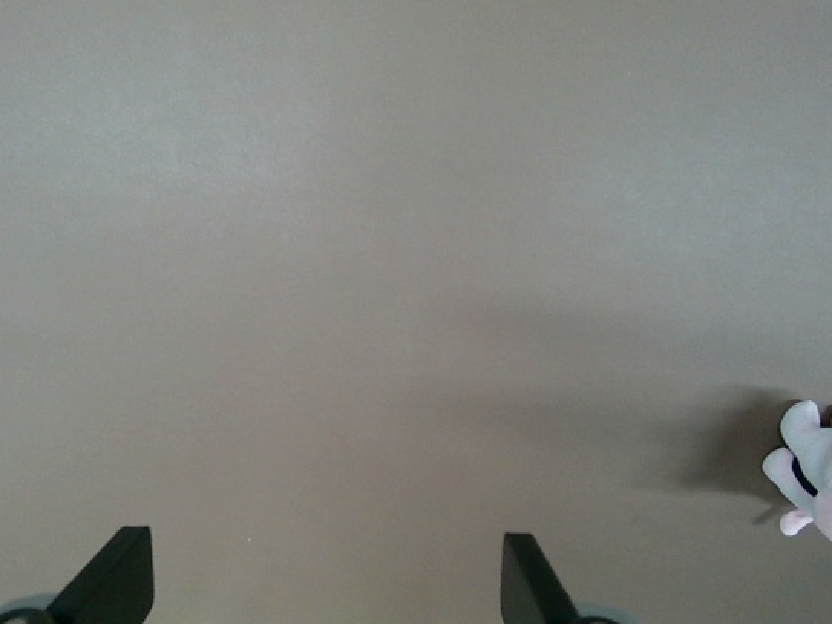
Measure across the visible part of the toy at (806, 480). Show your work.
True size ≈ 13.2 cm
Endpoints: (806, 400), (806, 525)
Size in pixels = 525 − 400 = 125 px
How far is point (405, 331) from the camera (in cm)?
60.6
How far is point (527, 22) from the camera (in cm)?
55.0
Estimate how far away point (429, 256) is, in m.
0.592
